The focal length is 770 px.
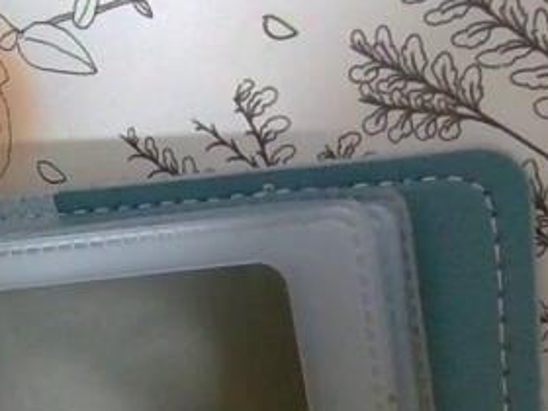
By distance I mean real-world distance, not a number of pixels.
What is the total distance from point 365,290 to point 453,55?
2.6 cm

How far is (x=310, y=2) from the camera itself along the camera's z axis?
0.086m

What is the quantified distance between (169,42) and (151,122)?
0.033ft

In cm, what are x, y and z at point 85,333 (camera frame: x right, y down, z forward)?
(-2.3, 1.5, 9.0)

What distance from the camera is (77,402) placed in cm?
9.2

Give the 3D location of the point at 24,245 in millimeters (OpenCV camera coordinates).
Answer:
(-30, 5, 90)

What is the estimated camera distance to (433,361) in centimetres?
8.6

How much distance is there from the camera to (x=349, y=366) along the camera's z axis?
82 mm

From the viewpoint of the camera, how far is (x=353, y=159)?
0.287 ft

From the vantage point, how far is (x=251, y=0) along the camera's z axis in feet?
0.291

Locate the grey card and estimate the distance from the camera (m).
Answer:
(124,404), 0.091 m

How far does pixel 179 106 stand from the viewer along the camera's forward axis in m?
0.095

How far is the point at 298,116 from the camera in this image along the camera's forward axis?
3.52 inches

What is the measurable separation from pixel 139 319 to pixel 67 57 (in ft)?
0.117

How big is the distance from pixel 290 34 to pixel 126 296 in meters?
0.035

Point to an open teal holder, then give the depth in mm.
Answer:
[486,323], 82 mm
